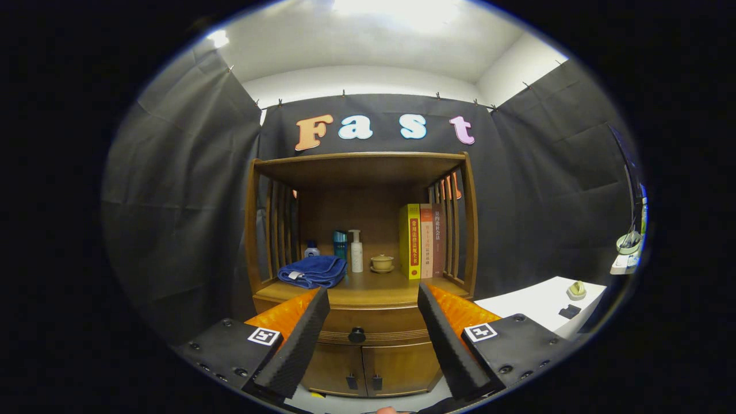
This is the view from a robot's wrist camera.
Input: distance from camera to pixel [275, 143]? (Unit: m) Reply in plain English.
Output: Roughly 1.116m.
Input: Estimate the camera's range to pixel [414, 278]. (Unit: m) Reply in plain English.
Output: Depth: 0.574m.
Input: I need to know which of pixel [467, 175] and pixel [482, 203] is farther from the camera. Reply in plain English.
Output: Pixel [482, 203] is the more distant one.
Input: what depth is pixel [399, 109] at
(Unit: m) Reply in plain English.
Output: 1.136m, roughly.
